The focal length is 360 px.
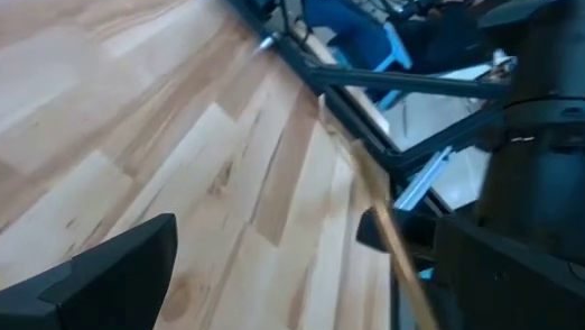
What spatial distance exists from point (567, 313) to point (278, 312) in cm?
28.6

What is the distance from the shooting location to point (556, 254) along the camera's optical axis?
5.48 inches

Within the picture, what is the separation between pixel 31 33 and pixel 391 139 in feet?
1.988

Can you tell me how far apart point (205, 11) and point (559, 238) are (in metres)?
0.468

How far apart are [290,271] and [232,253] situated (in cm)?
7.4

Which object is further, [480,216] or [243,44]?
[243,44]

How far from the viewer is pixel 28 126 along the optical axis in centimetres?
23.8

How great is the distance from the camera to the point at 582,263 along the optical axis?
0.138m

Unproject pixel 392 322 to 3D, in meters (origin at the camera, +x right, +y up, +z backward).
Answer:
(0.126, -0.198, -0.455)

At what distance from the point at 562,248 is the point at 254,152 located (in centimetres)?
31.4

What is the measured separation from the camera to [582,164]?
0.143 metres

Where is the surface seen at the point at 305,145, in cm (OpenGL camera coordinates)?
(1.8, 2.7, -51.0)

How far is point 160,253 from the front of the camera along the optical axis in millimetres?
91

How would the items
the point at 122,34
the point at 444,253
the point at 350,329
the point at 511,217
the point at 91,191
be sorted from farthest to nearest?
1. the point at 350,329
2. the point at 122,34
3. the point at 91,191
4. the point at 511,217
5. the point at 444,253

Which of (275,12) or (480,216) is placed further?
(275,12)

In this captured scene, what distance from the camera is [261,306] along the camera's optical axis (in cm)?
31.3

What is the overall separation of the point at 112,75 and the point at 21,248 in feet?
0.550

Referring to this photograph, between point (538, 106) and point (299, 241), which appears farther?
point (299, 241)

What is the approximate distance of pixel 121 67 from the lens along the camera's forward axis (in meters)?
0.325

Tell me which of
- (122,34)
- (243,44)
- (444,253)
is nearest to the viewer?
(444,253)

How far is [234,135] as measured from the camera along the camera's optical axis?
1.317ft

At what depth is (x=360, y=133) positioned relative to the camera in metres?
0.658

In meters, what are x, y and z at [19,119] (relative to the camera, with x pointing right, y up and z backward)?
(-0.183, 0.030, -0.235)
